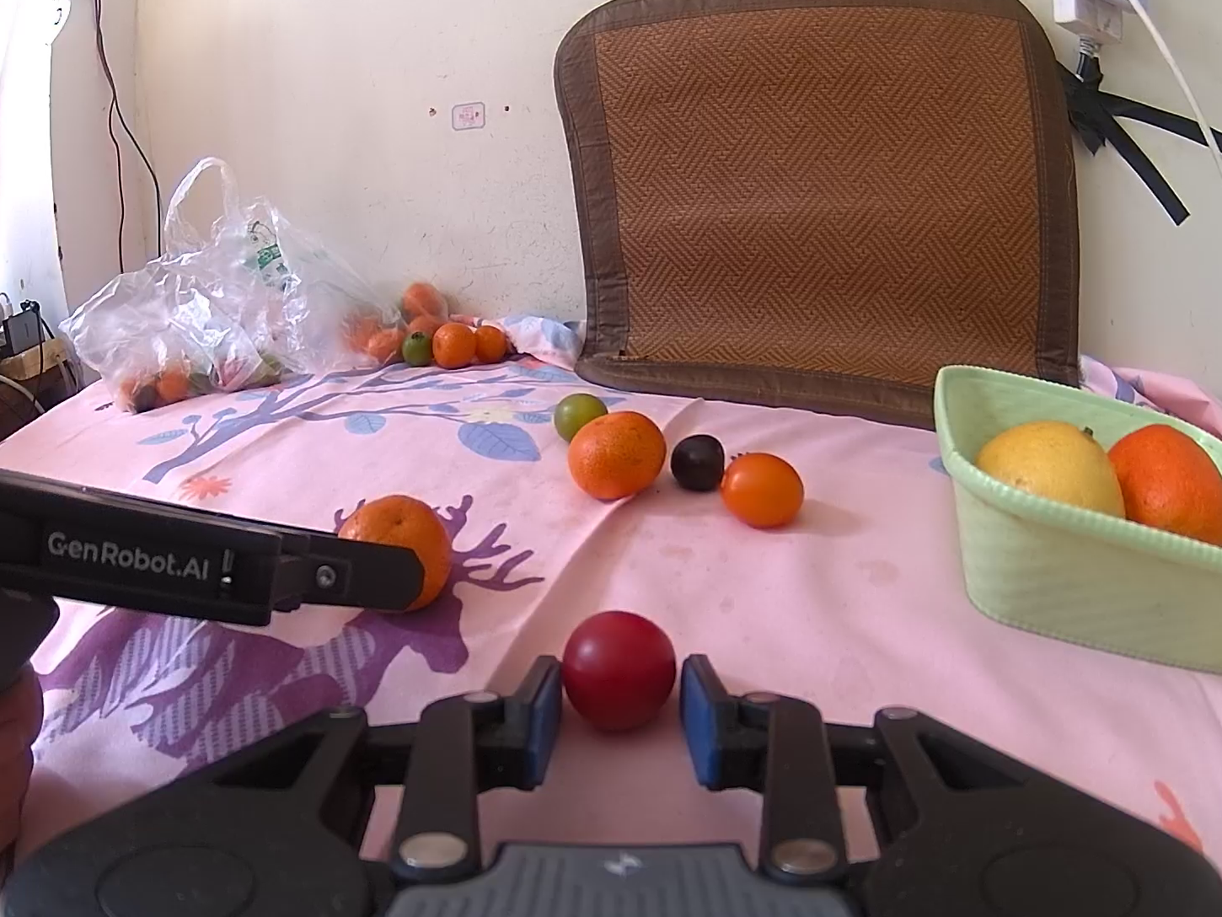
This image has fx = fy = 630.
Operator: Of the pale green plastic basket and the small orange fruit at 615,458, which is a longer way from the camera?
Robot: the small orange fruit
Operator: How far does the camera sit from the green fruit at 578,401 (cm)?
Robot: around 30.6 cm
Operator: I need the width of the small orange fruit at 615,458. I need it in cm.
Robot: around 4.1 cm
